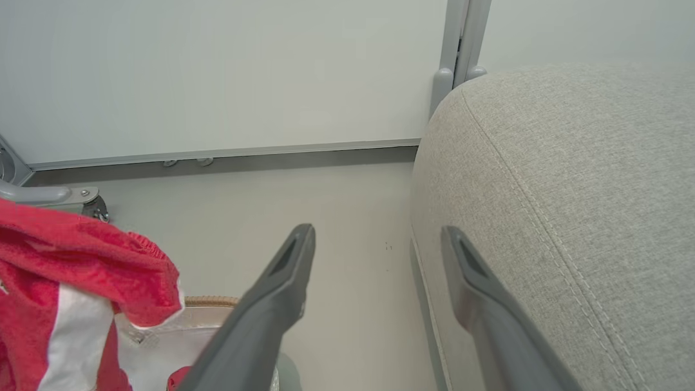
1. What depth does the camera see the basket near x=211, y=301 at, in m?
About 0.384 m
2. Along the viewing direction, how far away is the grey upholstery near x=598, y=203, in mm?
About 201 mm
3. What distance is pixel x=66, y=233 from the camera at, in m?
About 0.197 m
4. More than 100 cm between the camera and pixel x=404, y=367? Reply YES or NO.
NO
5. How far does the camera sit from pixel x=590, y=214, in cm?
About 19.8 cm
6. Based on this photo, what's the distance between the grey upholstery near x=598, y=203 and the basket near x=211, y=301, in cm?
About 39.9 cm
